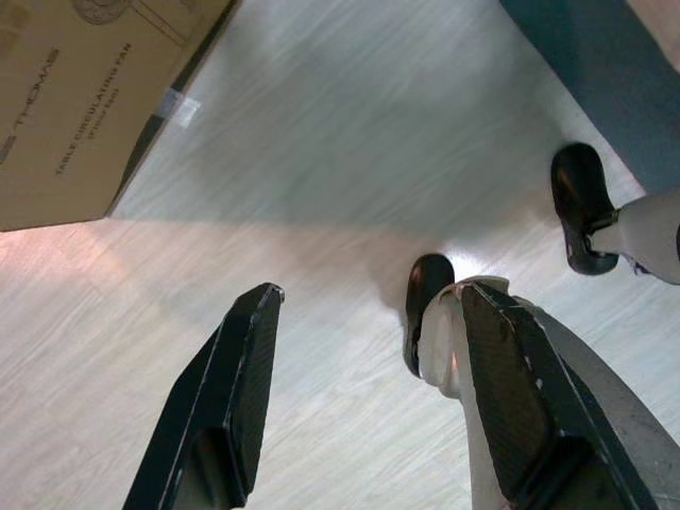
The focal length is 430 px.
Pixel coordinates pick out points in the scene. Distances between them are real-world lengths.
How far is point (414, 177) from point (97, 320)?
0.544 metres

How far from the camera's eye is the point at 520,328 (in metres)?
0.084

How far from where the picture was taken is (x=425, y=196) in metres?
0.631

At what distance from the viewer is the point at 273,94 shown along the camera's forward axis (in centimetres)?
63.0

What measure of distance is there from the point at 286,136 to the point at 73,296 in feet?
1.402

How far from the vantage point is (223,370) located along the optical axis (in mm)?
76

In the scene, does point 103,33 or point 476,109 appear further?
point 476,109

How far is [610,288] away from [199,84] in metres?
0.673

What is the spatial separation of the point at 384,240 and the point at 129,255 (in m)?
0.395

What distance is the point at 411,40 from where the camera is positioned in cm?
61.3

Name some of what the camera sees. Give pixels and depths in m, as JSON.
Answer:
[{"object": "pale wood-look floor", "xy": [352, 159], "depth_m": 0.631}]

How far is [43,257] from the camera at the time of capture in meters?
0.689

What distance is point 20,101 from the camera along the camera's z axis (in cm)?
40.0

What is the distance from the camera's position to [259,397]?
8.7 centimetres

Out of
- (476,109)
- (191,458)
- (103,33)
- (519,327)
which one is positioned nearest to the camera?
(191,458)

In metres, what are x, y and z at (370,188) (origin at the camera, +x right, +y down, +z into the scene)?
(0.040, -0.094, 0.631)

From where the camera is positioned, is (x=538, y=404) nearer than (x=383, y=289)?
Yes

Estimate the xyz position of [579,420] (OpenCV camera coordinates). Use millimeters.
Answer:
(37, 26, 68)
